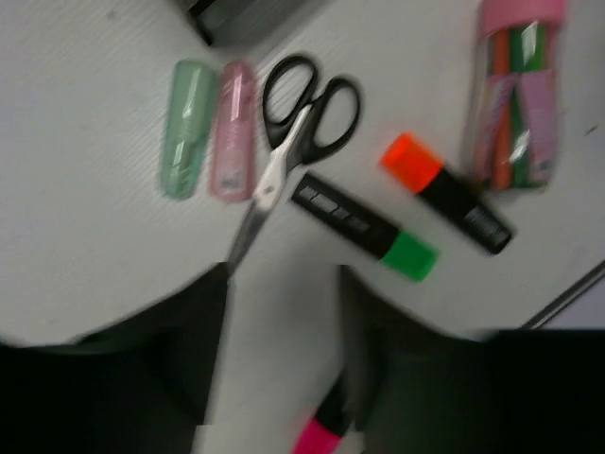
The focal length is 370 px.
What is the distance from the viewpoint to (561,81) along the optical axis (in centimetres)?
24.7

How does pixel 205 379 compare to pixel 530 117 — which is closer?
pixel 205 379

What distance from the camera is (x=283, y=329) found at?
0.864 feet

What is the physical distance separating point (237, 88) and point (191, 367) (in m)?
0.181

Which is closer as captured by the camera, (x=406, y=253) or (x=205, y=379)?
(x=205, y=379)

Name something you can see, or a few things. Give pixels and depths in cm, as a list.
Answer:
- pink tube (515, 96): 20.8 cm
- orange-capped highlighter (445, 192): 24.1 cm
- green-capped highlighter (364, 227): 24.0 cm
- pink-capped highlighter (326, 431): 25.9 cm

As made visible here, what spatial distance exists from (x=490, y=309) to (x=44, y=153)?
32.4cm

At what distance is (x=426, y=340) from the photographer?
2.88 inches

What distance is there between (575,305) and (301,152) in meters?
0.231

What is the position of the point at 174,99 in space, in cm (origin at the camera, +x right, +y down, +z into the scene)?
(-7.4, -8.0, 22.7)

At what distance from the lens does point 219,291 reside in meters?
0.128

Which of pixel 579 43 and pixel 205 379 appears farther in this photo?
pixel 579 43

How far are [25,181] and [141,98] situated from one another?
93 mm

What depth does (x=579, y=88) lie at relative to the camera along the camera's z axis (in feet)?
0.815

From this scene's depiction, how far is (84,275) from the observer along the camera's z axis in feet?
0.820

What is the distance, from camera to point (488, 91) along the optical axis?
221mm

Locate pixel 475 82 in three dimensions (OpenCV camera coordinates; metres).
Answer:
(0.120, -0.098, 0.244)

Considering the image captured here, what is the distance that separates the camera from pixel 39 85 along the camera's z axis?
230mm
